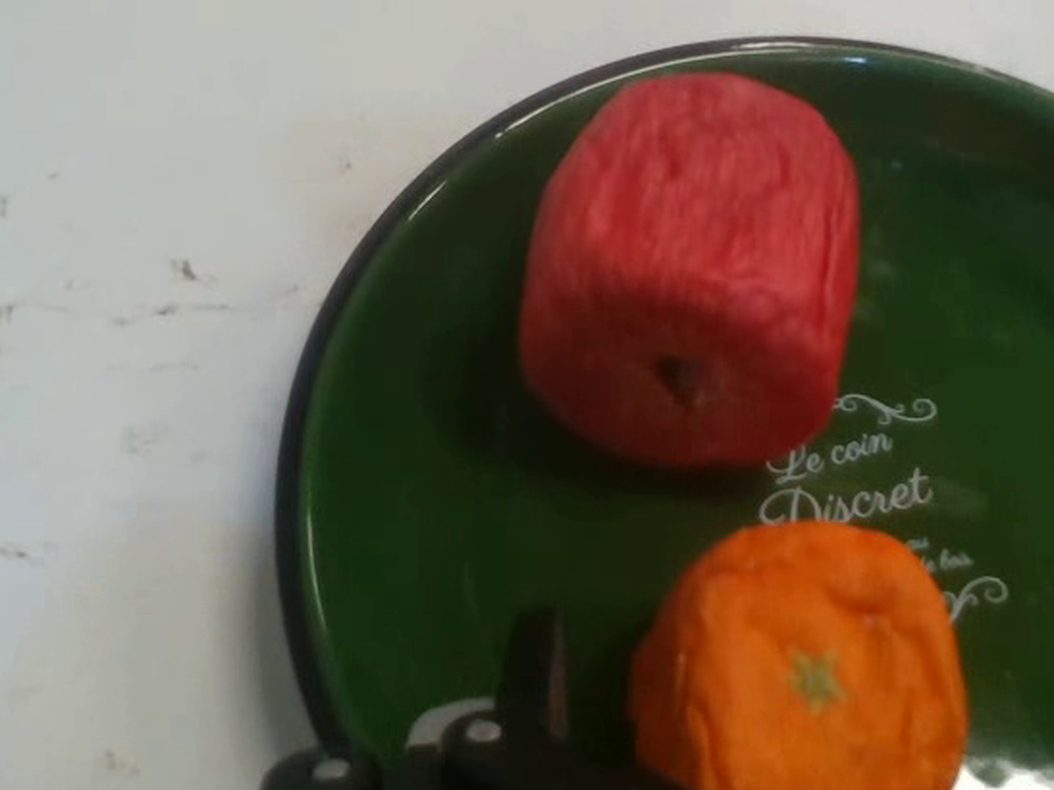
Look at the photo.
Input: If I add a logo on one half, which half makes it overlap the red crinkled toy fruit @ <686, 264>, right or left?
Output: right
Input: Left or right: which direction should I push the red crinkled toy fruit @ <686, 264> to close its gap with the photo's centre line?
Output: left
